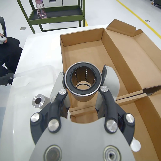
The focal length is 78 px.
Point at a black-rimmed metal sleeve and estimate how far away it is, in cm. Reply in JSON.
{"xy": [82, 95], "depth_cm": 9.7}
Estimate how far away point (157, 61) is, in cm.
33.3
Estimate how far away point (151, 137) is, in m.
0.195
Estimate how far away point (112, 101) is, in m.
0.076
